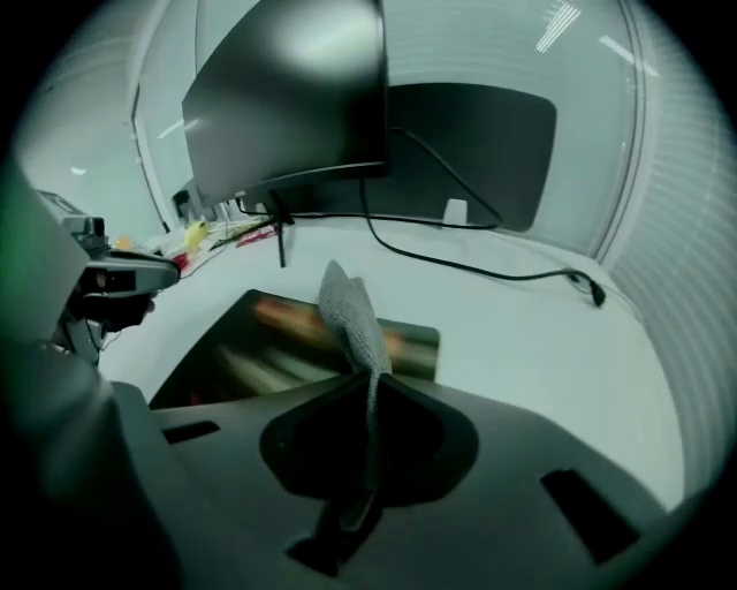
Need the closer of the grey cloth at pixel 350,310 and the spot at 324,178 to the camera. The grey cloth at pixel 350,310.
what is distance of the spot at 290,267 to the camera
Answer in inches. About 9.7in.
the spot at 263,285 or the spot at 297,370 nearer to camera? The spot at 297,370.
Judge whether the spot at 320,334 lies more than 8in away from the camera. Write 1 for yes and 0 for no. 0
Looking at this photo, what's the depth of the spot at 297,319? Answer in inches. About 6.5in.
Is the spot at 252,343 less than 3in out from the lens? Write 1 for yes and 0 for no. 0
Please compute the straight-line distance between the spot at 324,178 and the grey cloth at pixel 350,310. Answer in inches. About 6.8in.
